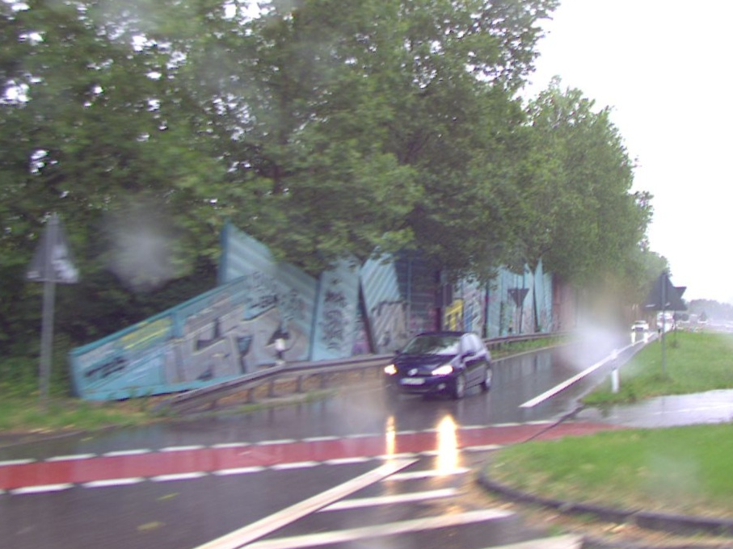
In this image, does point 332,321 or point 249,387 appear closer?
point 249,387

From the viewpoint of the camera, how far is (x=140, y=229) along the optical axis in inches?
654

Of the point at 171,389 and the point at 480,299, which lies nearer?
the point at 171,389

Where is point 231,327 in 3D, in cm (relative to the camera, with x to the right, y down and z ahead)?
(-306, 116, 1803)

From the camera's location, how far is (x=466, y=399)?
1721 centimetres

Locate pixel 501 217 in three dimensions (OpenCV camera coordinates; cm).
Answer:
(492, -198, 2949)

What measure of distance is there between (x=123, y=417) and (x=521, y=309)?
38.5 meters

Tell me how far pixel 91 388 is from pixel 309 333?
9.01 metres

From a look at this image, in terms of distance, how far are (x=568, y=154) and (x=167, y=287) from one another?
4018cm

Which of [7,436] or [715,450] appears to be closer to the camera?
[715,450]

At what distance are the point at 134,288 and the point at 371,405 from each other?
7.43m

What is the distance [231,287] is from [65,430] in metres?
7.05

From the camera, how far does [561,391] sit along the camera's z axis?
18779 mm

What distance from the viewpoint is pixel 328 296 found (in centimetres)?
2285

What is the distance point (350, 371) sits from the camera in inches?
949

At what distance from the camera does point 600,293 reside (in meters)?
78.0

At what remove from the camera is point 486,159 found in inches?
1211

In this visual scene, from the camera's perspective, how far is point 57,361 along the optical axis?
15.1m

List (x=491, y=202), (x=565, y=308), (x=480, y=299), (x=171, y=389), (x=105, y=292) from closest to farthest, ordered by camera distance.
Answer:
1. (x=171, y=389)
2. (x=105, y=292)
3. (x=491, y=202)
4. (x=480, y=299)
5. (x=565, y=308)

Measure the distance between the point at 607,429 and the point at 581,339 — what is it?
46.4 m

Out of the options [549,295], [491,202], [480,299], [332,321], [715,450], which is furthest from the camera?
[549,295]

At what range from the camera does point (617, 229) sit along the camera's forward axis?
72.0 m

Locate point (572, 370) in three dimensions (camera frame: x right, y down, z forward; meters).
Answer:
(6.64, 2.98, 25.88)
